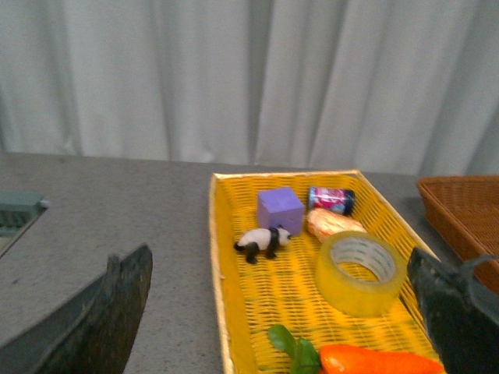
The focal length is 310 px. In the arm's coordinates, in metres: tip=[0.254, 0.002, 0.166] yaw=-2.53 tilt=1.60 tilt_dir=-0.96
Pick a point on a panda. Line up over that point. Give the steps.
Panda: pixel (261, 243)
Spot straight below the gripper: below the image
Gap right in the image ≈ 0.015 m
Gap up in the image ≈ 0.280 m
Image right, in the arm's axes = (cos(yaw), sin(yaw)) = (cos(-2.53), sin(-2.53)) = (-0.819, -0.574)
Image up, in the arm's axes = (-sin(yaw), cos(yaw)) = (0.574, -0.819)
Move = gap right × image right + gap up × image up = 0.015 × (-0.819, -0.574) + 0.280 × (0.574, -0.819) = (0.148, -0.238) m
Goal = tip + move = (0.254, 0.002) + (0.148, -0.238) = (0.402, -0.236) m
Distance to move = √(0.148² + (-0.238)²) = 0.280 m
Lined up to begin with (within 0.02 m)? 0.280 ≥ 0.02, so no
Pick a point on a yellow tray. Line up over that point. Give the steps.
Yellow tray: pixel (217, 257)
Spot straight below the gripper: below the image
Gap right in the image ≈ -0.043 m
Gap up in the image ≈ 0.214 m
Image right, in the arm's axes = (cos(yaw), sin(yaw)) = (cos(-2.53), sin(-2.53)) = (-0.819, -0.574)
Image up, in the arm's axes = (-sin(yaw), cos(yaw)) = (0.574, -0.819)
Move = gap right × image right + gap up × image up = -0.043 × (-0.819, -0.574) + 0.214 × (0.574, -0.819) = (0.158, -0.151) m
Goal = tip + move = (0.254, 0.002) + (0.158, -0.151) = (0.412, -0.149) m
Distance to move = √(0.158² + (-0.151)²) = 0.219 m
Lined up to begin with (within 0.02 m)? 0.219 ≥ 0.02, so no
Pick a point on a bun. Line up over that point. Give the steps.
Bun: pixel (332, 224)
Spot straight below the gripper: below the image
Gap right in the image ≈ 0.123 m
Gap up in the image ≈ 0.312 m
Image right, in the arm's axes = (cos(yaw), sin(yaw)) = (cos(-2.53), sin(-2.53)) = (-0.819, -0.574)
Image up, in the arm's axes = (-sin(yaw), cos(yaw)) = (0.574, -0.819)
Move = gap right × image right + gap up × image up = 0.123 × (-0.819, -0.574) + 0.312 × (0.574, -0.819) = (0.078, -0.326) m
Goal = tip + move = (0.254, 0.002) + (0.078, -0.326) = (0.332, -0.324) m
Distance to move = √(0.078² + (-0.326)²) = 0.335 m
Lined up to begin with (within 0.02 m)? 0.335 ≥ 0.02, so no
